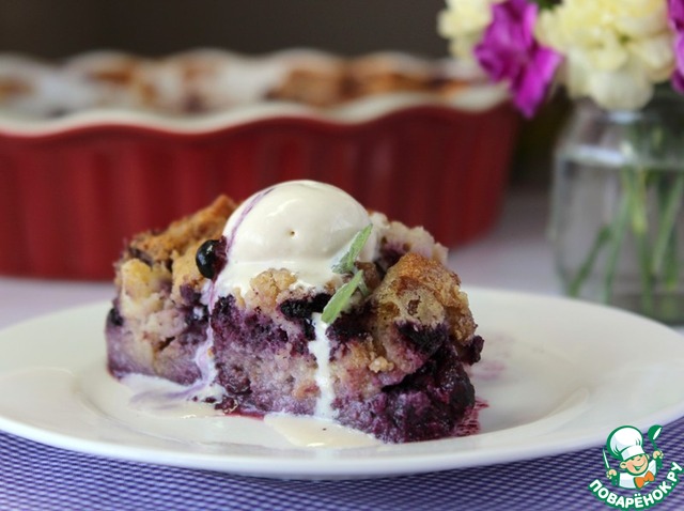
The green mint sprig located at (355, 280) and the green flower stem located at (640, 230) sit about 186 millimeters from each other.
From the viewpoint of this photo, the green mint sprig located at (355, 280) is 442 millimeters away.
The distance between the camera and the scoop of vanilla ice cream located at (294, 234) comes out to 464 millimeters.
Checking the bread pudding slice located at (293, 320) against the green flower stem located at (640, 230), the one with less depth is the bread pudding slice.
